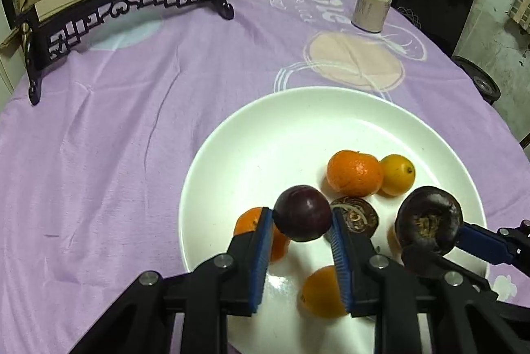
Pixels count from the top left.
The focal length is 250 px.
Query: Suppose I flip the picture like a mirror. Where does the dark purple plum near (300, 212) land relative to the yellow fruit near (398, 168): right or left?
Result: Right.
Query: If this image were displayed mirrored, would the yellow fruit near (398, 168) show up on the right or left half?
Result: Left.
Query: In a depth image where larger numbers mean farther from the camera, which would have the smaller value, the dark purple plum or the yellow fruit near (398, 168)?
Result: The dark purple plum.
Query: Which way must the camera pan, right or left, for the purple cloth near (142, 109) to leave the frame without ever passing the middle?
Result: Right.
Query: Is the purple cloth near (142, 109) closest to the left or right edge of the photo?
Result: Left.
